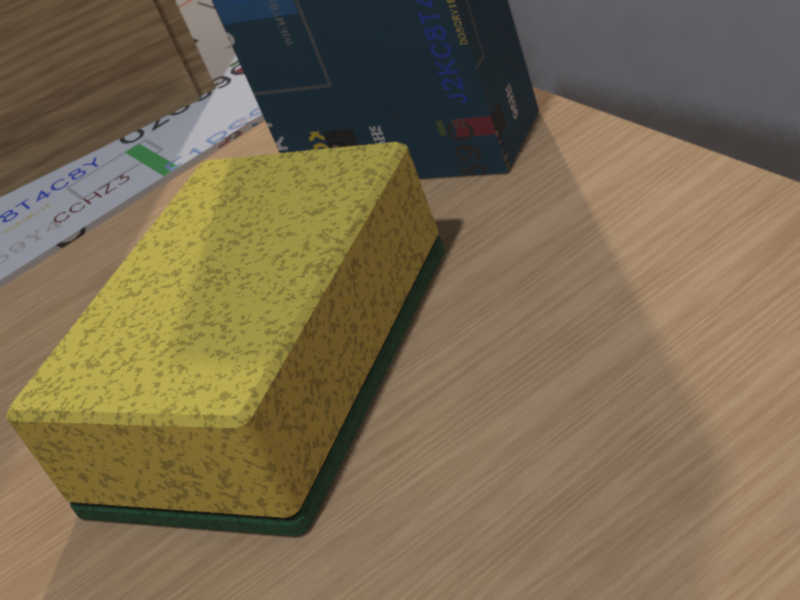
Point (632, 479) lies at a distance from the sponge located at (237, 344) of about 99 mm.
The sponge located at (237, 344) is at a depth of 280 mm.
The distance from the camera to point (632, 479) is 261 mm.
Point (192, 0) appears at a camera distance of 610 mm.
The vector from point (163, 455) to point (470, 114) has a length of 156 mm.
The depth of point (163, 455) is 276 mm.
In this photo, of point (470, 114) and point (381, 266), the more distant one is point (470, 114).
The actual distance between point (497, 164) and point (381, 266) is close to 80 mm.
